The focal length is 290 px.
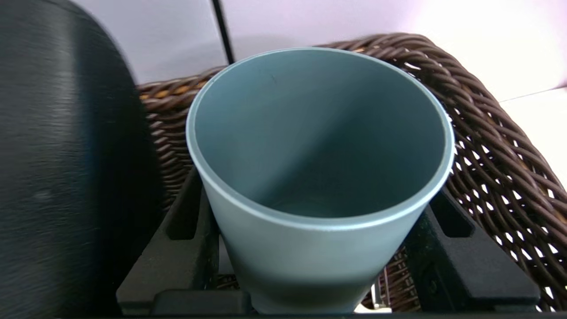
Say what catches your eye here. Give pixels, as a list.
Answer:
- blue-grey cup [318, 177]

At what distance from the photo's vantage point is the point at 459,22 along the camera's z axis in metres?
0.162

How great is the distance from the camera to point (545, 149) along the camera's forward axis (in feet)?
0.779

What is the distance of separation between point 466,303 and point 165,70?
148mm

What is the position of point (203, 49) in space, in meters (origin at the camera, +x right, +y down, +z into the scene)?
(-0.037, -0.052, 0.137)

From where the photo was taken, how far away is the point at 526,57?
0.680 feet

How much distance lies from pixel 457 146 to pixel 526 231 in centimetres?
4.8

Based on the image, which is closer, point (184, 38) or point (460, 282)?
point (460, 282)

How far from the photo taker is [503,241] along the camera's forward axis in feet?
0.435

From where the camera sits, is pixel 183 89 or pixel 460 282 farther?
pixel 183 89

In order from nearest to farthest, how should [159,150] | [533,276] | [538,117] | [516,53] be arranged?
[533,276], [159,150], [516,53], [538,117]

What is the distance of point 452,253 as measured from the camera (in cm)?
7.5

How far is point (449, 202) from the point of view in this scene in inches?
3.65

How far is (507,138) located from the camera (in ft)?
0.417

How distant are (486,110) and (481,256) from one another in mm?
88

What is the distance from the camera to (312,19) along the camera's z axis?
138 mm

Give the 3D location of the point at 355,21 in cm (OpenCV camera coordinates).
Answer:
(3.8, -6.9, 14.4)
